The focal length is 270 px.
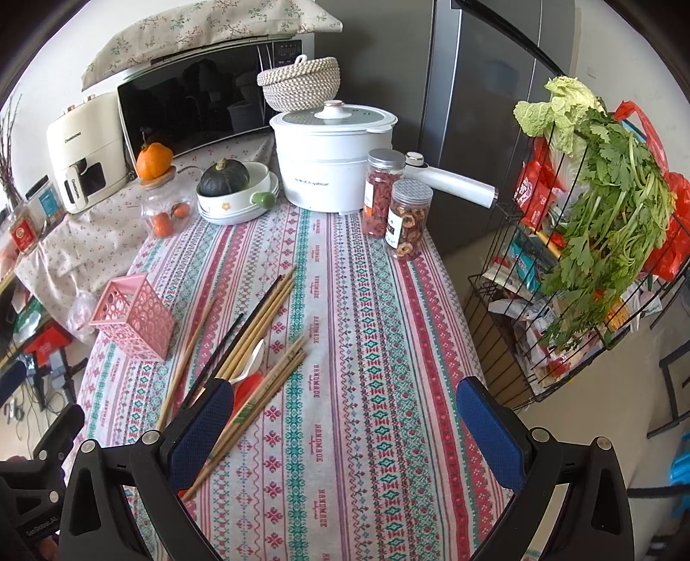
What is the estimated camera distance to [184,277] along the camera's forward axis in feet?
1.246

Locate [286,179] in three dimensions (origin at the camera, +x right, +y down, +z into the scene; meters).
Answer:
(-0.112, -0.230, 0.447)

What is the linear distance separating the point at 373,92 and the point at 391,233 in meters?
0.484

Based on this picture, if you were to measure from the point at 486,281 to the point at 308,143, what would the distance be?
1.364 feet

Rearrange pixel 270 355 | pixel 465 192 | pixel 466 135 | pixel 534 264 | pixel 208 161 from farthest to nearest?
pixel 208 161, pixel 466 135, pixel 465 192, pixel 534 264, pixel 270 355

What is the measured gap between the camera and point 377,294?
0.372m

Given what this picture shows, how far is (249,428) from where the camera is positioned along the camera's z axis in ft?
0.820

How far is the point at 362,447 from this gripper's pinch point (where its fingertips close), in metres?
0.158

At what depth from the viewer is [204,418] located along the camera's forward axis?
0.079 metres

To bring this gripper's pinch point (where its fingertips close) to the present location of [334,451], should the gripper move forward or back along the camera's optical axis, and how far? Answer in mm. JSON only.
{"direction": "forward", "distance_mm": 109}

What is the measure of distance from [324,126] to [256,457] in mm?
448

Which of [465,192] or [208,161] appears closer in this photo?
[465,192]

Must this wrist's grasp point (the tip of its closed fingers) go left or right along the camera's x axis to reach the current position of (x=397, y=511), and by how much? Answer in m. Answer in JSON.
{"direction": "right", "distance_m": 0.048}

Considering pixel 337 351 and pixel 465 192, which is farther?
pixel 465 192

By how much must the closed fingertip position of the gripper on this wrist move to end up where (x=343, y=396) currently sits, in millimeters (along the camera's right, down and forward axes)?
(-5, 64, 148)

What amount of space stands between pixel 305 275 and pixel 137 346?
0.261 metres

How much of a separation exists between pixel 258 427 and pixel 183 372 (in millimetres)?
126

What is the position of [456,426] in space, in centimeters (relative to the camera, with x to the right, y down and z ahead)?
(11.8, 13.2, 24.7)

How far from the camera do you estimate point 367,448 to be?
0.241m

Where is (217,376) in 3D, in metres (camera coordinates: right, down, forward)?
(-0.153, 0.087, 0.280)

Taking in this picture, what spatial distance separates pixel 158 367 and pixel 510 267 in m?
0.630

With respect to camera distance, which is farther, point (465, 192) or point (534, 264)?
point (465, 192)

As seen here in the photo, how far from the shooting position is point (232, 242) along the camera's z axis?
434mm

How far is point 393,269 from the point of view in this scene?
1.316ft

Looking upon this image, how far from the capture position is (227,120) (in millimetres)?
474

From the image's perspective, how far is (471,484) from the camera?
205 mm

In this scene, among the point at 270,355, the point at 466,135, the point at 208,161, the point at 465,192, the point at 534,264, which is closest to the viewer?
the point at 270,355
